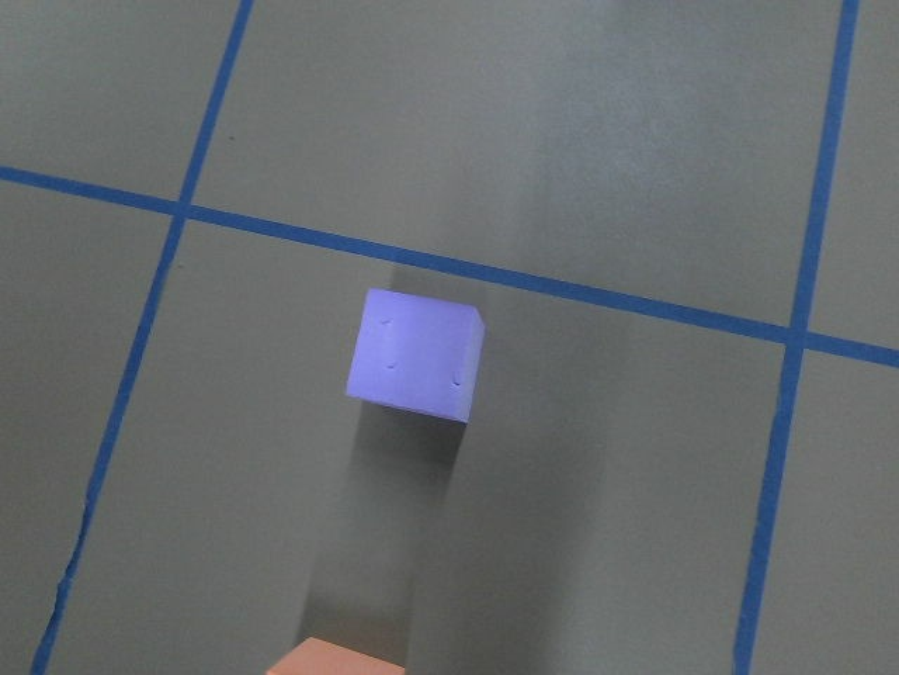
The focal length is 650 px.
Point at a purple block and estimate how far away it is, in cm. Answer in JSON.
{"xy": [419, 343], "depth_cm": 34.8}
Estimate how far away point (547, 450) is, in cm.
38.9
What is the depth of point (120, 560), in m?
0.412
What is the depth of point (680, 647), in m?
0.362
